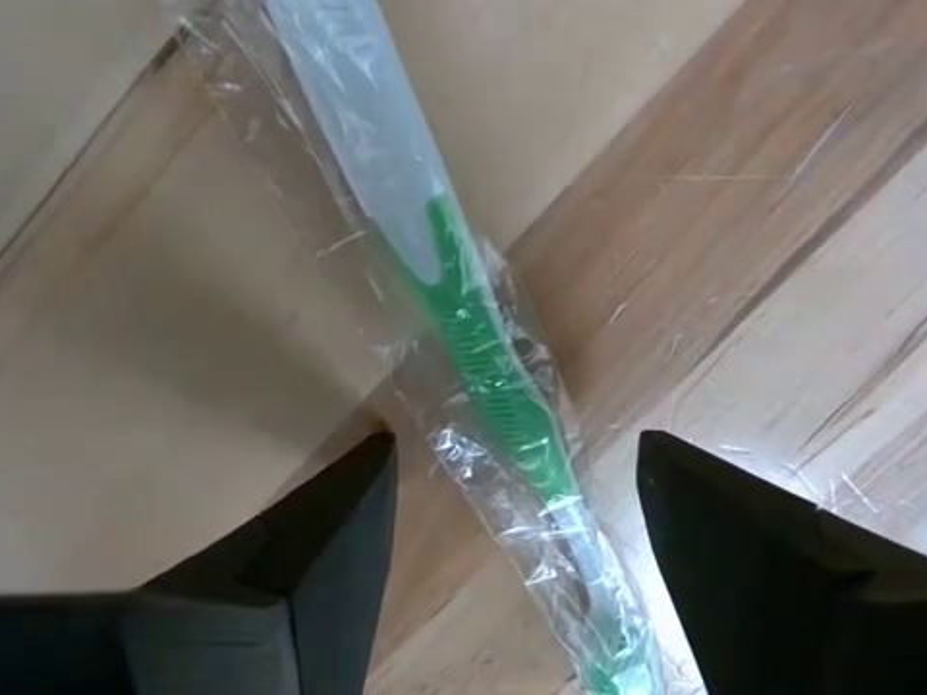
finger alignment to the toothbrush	Left 1.1 inches and up 2.6 inches.
